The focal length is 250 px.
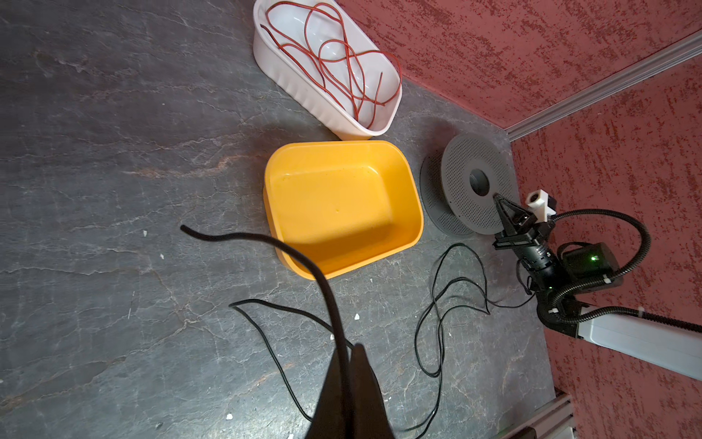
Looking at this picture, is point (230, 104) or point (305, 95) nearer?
point (230, 104)

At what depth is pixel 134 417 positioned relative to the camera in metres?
0.237

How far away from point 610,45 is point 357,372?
0.832 m

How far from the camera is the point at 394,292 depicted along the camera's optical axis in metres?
0.430

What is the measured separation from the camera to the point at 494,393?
1.675 ft

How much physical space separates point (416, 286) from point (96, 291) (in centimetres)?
43.6

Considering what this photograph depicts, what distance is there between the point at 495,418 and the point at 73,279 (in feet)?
2.288

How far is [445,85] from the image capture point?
2.067 ft

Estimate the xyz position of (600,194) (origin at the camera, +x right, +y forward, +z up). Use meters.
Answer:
(0.656, 0.641, 0.057)

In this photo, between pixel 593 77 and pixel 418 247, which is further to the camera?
pixel 593 77

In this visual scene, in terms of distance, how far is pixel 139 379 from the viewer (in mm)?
244

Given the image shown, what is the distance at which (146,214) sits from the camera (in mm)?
273

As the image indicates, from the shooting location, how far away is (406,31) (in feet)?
1.601

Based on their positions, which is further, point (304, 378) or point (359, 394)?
point (304, 378)

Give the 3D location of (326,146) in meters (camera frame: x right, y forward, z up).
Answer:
(-0.030, 0.341, 0.091)

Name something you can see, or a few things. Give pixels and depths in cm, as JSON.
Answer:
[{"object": "grey spool", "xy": [456, 182], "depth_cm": 47.7}]

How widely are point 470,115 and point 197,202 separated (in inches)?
27.34

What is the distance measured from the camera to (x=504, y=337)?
1.863ft
